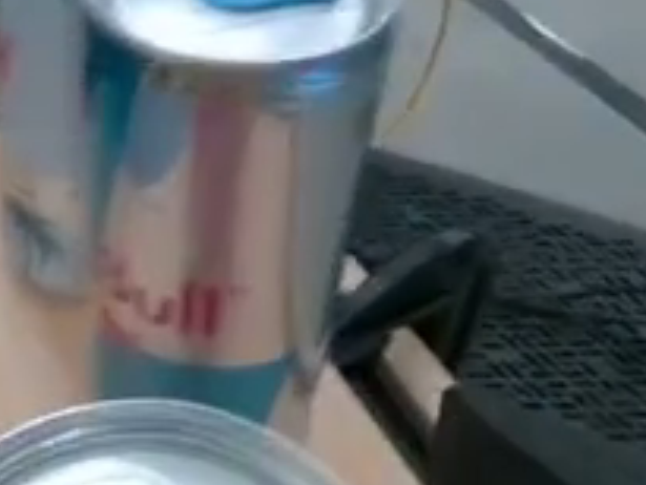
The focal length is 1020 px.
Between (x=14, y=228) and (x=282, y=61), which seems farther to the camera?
(x=14, y=228)

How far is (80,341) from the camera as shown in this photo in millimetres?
281

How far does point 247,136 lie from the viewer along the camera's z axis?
165 mm

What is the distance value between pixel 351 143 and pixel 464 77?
1.91 meters

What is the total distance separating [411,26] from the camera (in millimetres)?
2165

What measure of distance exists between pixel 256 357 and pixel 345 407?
0.273ft

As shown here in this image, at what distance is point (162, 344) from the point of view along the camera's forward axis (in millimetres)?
195

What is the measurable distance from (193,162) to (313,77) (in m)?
0.02

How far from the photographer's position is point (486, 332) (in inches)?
30.04

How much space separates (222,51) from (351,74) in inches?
0.87

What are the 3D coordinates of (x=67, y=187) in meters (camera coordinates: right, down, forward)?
(-0.066, -0.015, 0.260)

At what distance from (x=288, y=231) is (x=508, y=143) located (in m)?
1.76

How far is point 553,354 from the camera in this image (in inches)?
29.69

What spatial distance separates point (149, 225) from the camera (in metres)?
0.18

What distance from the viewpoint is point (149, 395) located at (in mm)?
207

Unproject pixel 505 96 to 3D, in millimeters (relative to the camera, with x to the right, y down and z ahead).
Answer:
(323, -271, 2015)

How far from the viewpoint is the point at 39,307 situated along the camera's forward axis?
0.946 feet

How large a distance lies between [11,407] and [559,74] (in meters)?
1.93

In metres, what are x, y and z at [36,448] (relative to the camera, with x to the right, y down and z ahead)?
(-0.033, 0.024, 0.113)
